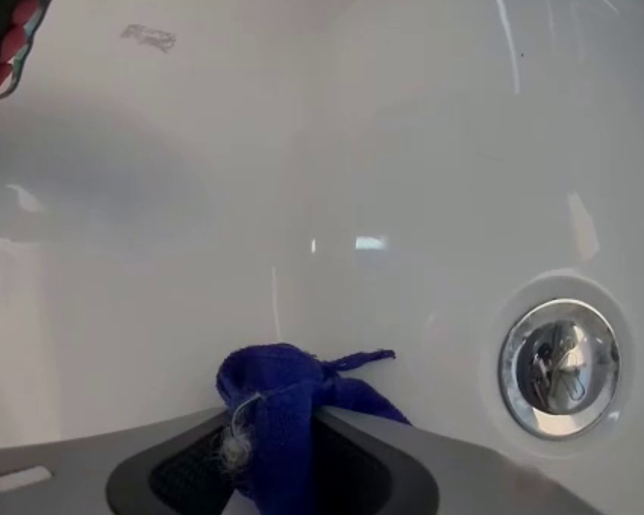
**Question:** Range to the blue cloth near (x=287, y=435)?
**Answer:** 7.5 cm

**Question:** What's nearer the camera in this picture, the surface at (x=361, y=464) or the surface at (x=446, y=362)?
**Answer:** the surface at (x=361, y=464)

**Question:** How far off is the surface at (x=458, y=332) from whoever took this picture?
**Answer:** 12.8 cm

